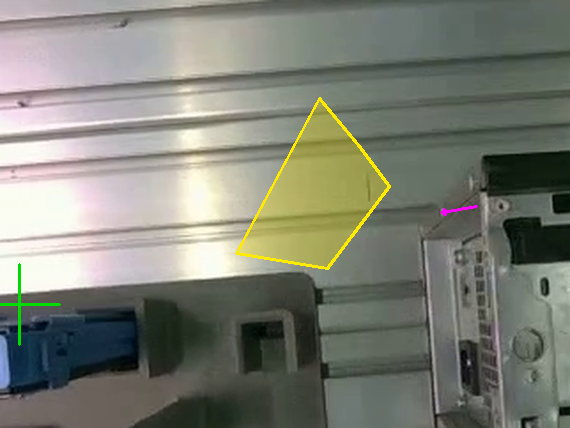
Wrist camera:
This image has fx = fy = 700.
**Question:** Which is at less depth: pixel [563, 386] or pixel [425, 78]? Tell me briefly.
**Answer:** Should be pixel [563, 386].

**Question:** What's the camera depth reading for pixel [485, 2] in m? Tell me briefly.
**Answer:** Estimated at 0.386 metres.

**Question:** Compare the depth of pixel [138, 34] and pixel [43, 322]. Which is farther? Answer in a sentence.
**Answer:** The farther one is pixel [138, 34].

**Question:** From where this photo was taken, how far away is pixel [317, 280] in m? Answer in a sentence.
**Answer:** I'd say 0.374 metres.

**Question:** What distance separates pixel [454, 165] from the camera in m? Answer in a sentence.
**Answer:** Its depth is about 0.375 metres.

